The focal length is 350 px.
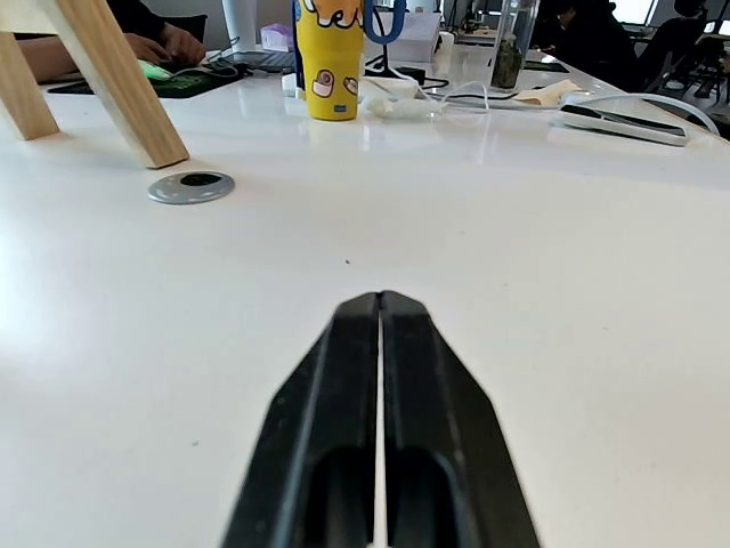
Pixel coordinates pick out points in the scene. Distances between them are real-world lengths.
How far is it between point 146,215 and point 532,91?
2.245ft

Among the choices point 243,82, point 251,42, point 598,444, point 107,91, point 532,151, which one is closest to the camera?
point 598,444

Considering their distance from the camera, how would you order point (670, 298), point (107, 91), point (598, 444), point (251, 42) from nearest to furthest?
point (598, 444) → point (670, 298) → point (107, 91) → point (251, 42)

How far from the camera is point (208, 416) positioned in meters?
0.113

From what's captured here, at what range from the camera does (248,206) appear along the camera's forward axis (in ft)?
0.797

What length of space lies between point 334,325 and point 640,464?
0.108m

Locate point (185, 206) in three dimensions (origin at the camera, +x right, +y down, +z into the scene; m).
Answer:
(-0.127, -0.059, 0.239)

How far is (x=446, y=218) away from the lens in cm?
23.8

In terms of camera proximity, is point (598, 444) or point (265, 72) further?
point (265, 72)

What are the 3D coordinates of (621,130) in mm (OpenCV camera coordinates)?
(319, -204, 440)

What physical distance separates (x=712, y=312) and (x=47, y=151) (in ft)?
1.675

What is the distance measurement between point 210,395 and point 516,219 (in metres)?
0.215

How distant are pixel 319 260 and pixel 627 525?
0.161 meters

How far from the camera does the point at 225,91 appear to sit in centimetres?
58.6

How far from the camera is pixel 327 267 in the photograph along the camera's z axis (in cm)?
18.6

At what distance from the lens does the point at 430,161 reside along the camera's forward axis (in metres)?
0.333

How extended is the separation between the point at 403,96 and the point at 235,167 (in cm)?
35.7

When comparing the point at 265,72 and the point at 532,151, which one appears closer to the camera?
the point at 532,151

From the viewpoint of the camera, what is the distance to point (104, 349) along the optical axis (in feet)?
0.439

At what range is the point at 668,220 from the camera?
0.248 meters

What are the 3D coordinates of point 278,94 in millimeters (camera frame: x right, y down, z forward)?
(-157, -338, 596)

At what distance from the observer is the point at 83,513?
8.8 centimetres

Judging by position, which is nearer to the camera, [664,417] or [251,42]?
[664,417]
